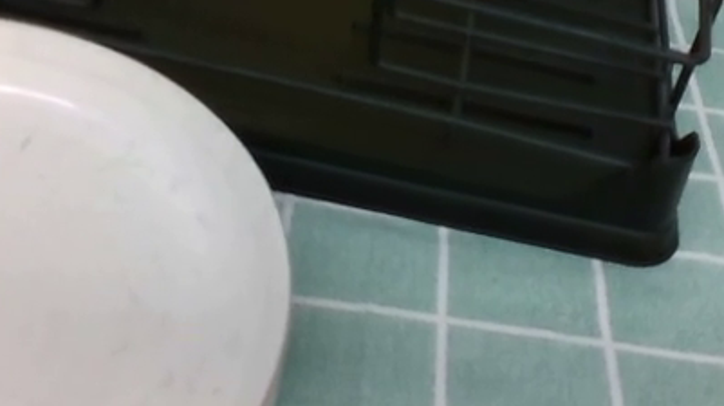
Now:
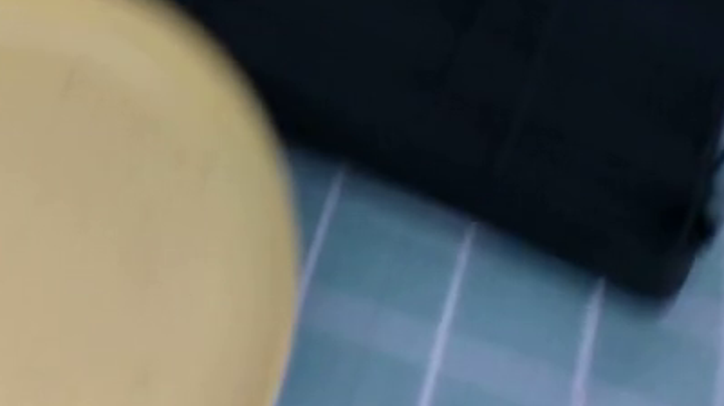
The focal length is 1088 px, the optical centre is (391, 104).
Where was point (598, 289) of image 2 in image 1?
[589, 258]
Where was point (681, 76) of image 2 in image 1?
[612, 62]
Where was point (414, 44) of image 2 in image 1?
[334, 64]
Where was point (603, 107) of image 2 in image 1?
[543, 94]
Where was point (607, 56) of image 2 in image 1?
[533, 54]
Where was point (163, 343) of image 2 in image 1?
[105, 353]
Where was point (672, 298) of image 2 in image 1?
[670, 253]
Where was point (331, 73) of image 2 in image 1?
[252, 96]
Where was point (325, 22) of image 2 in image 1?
[237, 56]
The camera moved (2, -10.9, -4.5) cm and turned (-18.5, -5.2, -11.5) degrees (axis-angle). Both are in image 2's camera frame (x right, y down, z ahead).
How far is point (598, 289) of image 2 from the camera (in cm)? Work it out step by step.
Same point in image 1: (589, 258)
Lens distortion: small
Corrected for the turn = (589, 258) rotated by (18.5, 5.2, 11.5) degrees = (693, -47)
Shift in y = -47 - 289 = -336 px
Pixels from centre = -47 - 104 = -151 px
Depth = (focal length * move down - pixels from centre * move ahead) / shift = (1088 * (-10.9) - (-151) * (-4.5)) / (-336) = (-11859.2 - 679.5) / (-336) = -12538.7 / (-336) = 37.3 cm
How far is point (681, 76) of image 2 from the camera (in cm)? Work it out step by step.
Same point in image 1: (612, 62)
Lens distortion: small
Corrected for the turn = (612, 62) rotated by (18.5, 5.2, 11.5) degrees = (776, -249)
Shift in y = -249 - 76 = -325 px
Pixels from centre = -249 - 104 = -353 px
Depth = (focal length * move down - pixels from centre * move ahead) / shift = (1088 * (-10.9) - (-353) * (-4.5)) / (-325) = (-11859.2 - 1588.5) / (-325) = -13447.7 / (-325) = 41.4 cm
